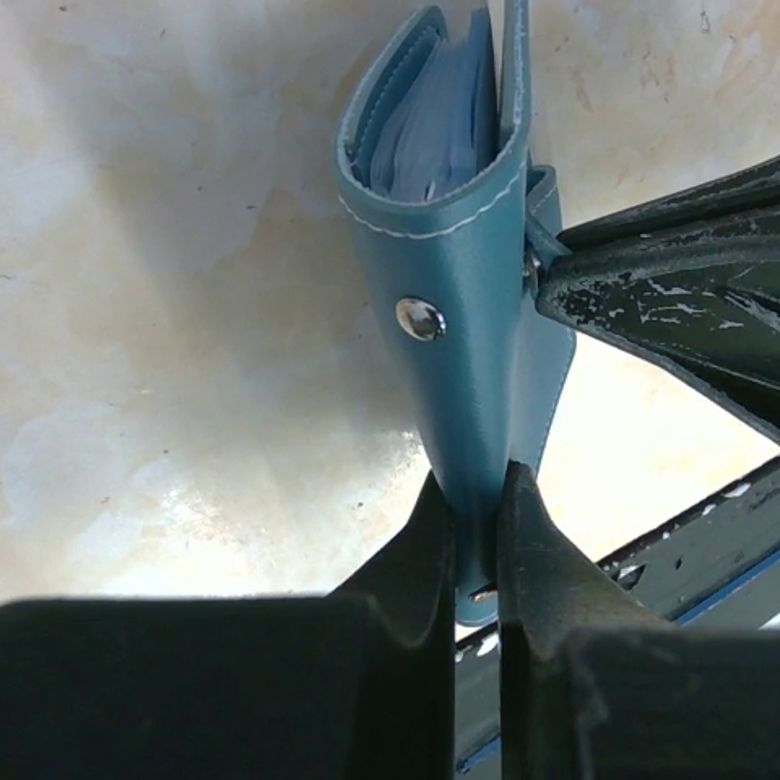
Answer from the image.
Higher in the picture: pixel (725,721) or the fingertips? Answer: The fingertips
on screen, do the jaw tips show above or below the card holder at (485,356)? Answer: Below
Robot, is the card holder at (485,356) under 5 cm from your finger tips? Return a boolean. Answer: False
